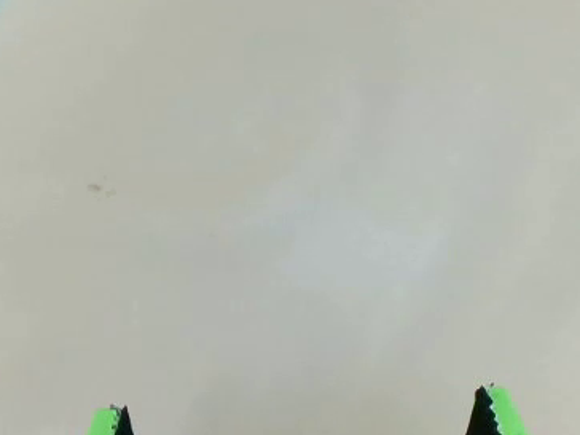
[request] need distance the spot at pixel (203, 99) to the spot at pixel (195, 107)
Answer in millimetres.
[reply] 8 millimetres.
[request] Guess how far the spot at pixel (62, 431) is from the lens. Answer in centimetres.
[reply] 36.7 centimetres.
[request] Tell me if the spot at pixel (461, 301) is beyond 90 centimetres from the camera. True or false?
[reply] False.
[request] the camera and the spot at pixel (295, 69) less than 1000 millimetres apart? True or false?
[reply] True.
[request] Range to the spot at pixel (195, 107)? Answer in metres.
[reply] 0.407 metres.
